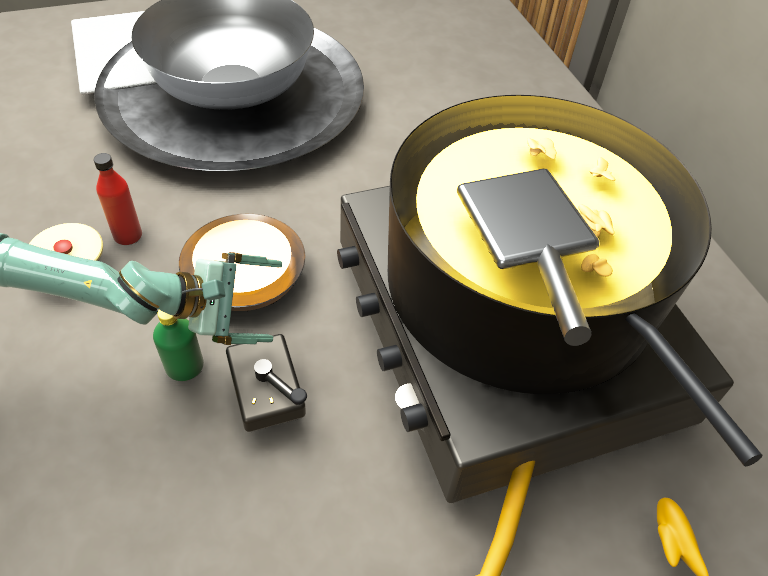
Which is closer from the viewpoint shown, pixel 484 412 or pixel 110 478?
pixel 484 412

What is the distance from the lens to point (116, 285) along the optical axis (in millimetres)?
962

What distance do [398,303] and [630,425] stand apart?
39.2cm

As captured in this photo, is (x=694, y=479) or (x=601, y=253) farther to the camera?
(x=694, y=479)

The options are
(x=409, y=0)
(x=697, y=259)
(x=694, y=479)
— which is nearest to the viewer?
(x=697, y=259)

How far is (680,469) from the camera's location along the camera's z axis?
44.77 inches

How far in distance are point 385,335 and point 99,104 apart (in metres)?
0.901

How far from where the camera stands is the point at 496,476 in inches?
40.08

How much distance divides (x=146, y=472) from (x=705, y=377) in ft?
2.853

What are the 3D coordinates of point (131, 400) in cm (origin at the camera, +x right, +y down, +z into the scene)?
(-42.0, 18.7, 116.3)

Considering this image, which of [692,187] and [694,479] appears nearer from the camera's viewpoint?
[692,187]

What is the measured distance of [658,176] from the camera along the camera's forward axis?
1117 millimetres

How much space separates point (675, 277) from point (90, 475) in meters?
0.949

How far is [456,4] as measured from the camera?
203.0cm

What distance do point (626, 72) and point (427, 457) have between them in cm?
129.2

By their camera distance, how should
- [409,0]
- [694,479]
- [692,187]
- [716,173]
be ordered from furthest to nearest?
[409,0]
[716,173]
[694,479]
[692,187]

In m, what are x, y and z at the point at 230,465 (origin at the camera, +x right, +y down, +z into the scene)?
(-0.241, 0.279, 1.100)

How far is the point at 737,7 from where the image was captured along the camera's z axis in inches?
58.93

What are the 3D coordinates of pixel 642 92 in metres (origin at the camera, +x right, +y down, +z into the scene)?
(0.684, -0.517, 1.851)

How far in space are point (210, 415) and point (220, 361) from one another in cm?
10.6

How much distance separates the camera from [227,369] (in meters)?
1.211

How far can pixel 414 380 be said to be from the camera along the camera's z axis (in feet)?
3.488

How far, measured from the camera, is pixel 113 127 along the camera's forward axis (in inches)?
60.19
